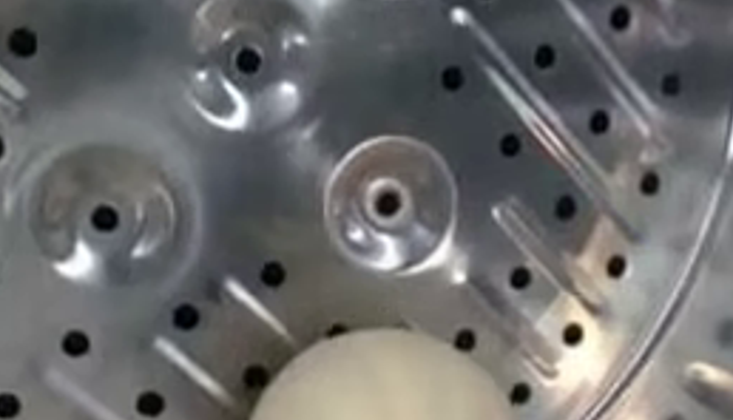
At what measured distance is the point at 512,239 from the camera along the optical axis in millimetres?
257

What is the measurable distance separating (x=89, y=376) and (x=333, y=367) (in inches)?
2.42

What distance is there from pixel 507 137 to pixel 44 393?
0.137 meters

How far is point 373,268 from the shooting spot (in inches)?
9.72

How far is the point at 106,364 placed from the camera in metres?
0.232

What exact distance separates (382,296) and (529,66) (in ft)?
0.236

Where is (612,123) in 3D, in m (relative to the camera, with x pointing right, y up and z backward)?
(0.067, 0.023, -0.262)

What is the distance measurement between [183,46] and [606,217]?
0.125m

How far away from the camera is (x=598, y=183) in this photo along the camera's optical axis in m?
0.264

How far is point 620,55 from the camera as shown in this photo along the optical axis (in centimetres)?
26.1

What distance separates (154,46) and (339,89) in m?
0.046

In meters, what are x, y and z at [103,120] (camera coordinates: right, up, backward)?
(-0.063, 0.021, -0.223)

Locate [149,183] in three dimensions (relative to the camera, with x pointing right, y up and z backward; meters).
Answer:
(-0.053, 0.006, -0.228)

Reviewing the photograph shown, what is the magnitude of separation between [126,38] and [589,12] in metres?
0.121

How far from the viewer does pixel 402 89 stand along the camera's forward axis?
0.795 ft

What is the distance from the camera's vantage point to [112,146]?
22.4cm

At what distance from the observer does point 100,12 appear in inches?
8.61

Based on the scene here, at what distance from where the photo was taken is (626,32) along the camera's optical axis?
0.855 feet
